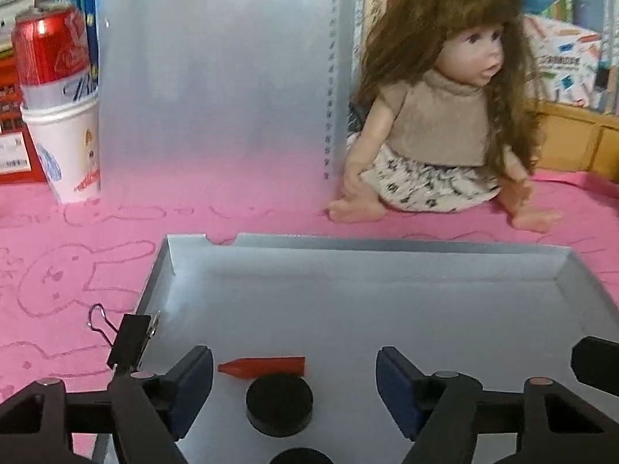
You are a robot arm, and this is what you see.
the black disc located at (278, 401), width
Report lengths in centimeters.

Around 3.2 cm

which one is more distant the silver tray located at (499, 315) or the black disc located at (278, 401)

The silver tray

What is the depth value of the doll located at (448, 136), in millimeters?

Around 358 mm

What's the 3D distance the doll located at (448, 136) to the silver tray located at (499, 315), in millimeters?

Around 171 mm

